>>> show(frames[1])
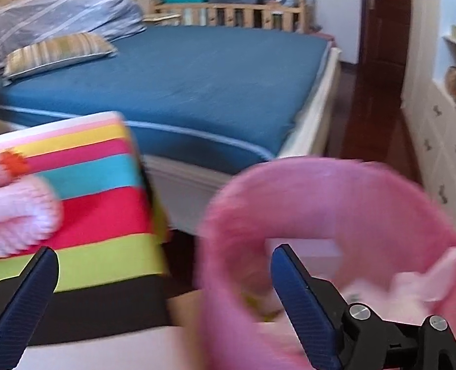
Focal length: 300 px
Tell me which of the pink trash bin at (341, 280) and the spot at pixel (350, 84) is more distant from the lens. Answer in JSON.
{"estimate": "spot at pixel (350, 84)"}
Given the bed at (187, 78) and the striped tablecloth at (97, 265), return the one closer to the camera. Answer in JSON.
{"estimate": "striped tablecloth"}
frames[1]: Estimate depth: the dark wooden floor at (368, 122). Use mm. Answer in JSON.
{"estimate_mm": 2255}
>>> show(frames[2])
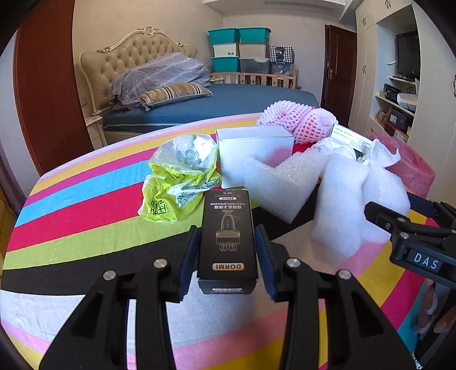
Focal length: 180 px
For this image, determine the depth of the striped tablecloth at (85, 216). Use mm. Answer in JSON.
{"estimate_mm": 184}
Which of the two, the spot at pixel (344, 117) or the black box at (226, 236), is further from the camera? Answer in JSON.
{"estimate": "spot at pixel (344, 117)"}
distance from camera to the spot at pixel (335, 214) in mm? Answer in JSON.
{"estimate_mm": 144}
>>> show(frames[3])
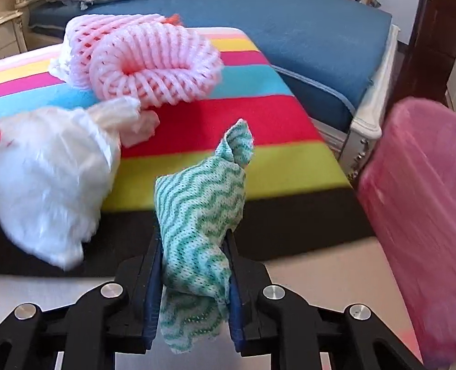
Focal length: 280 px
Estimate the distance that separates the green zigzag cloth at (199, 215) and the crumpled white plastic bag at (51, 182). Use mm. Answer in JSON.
{"estimate_mm": 67}
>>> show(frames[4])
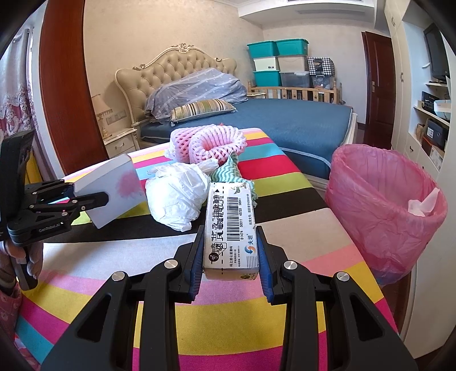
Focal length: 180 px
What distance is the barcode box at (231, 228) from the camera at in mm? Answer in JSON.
{"estimate_mm": 114}
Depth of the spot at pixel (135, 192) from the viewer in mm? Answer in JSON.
{"estimate_mm": 214}
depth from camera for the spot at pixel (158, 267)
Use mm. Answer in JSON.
{"estimate_mm": 75}
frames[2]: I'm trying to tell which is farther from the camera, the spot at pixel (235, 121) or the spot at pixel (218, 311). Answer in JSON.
{"estimate": "spot at pixel (235, 121)"}
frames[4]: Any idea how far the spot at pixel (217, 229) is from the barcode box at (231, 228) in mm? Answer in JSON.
{"estimate_mm": 10}
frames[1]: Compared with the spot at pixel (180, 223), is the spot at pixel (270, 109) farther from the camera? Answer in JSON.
{"estimate": false}
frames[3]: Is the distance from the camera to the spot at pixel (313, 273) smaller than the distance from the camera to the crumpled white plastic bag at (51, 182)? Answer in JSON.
{"estimate": false}
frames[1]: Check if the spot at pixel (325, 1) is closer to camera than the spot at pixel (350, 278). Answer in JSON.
{"estimate": false}
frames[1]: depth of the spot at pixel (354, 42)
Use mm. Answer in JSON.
{"estimate_mm": 3275}
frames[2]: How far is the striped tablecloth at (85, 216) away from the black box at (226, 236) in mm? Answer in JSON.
{"estimate_mm": 209}
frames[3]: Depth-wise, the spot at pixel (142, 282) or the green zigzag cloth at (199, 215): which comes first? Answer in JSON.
{"estimate": "spot at pixel (142, 282)"}
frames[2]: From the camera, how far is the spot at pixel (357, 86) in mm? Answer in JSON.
{"estimate_mm": 1821}
